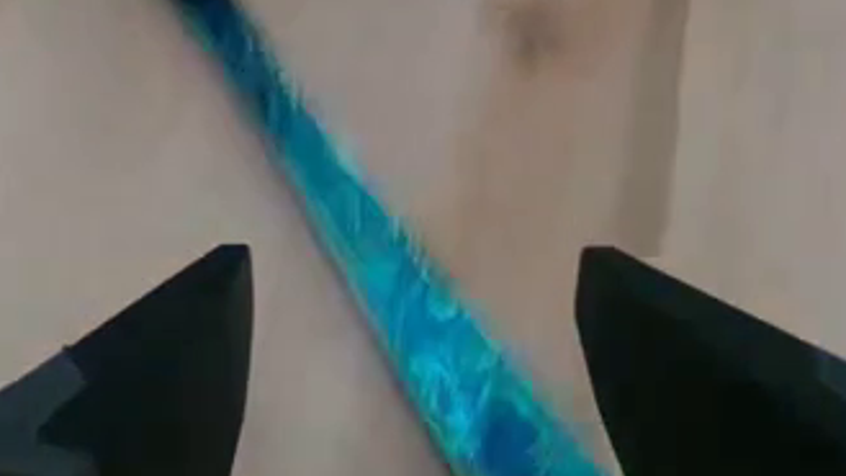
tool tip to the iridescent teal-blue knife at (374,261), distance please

36 millimeters

